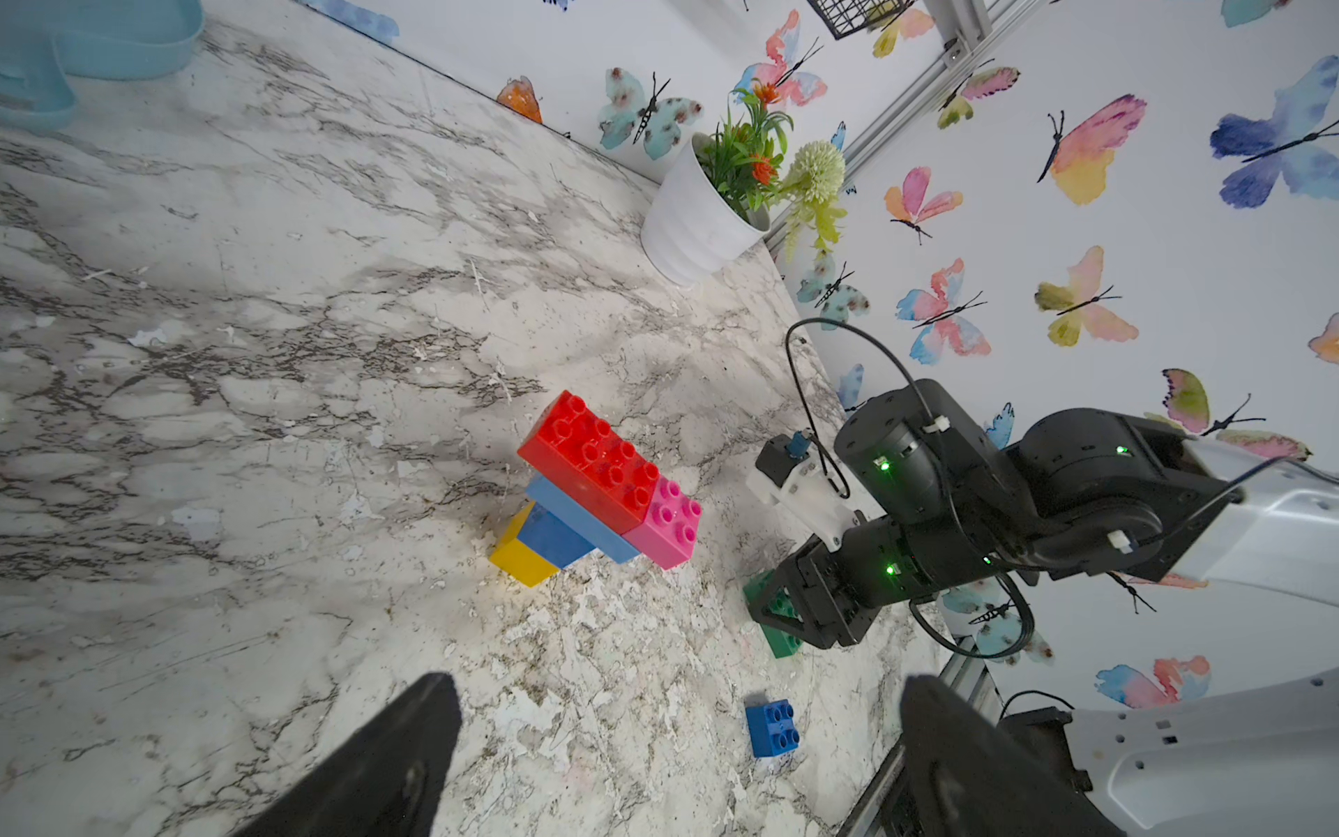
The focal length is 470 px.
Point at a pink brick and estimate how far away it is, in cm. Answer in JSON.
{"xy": [667, 533], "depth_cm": 23.4}
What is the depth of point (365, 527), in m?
0.252
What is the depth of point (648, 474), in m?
0.239
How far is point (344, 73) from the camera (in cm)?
38.0
